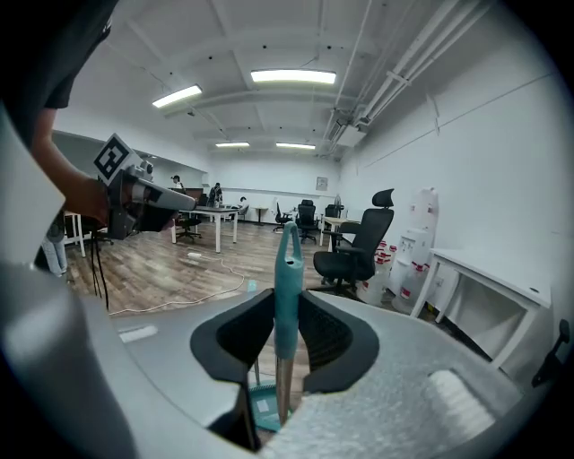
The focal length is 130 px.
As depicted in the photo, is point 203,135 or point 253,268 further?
point 203,135

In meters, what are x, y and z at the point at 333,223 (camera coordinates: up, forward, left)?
(0.040, 2.325, -0.811)

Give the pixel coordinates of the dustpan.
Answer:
(263, 407)

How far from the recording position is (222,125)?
11.485 feet

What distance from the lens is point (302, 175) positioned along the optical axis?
5080 mm

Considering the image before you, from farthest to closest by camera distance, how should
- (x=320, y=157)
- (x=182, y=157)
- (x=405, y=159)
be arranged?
(x=320, y=157) → (x=182, y=157) → (x=405, y=159)

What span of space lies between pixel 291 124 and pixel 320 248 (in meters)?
3.597

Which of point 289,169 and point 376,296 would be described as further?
point 289,169

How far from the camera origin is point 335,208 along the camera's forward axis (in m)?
4.199

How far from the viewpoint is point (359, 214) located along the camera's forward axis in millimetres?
2530

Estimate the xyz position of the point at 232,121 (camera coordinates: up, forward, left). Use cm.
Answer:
(319.0, 333.5, 167.4)

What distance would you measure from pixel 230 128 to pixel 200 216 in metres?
3.580

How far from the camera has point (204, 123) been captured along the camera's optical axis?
322.1cm

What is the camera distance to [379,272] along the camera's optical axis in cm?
116.4

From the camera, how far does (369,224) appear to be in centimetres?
126.0

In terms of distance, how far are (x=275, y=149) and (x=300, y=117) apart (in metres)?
1.887

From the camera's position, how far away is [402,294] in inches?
41.78

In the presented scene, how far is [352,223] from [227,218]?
478.9 cm
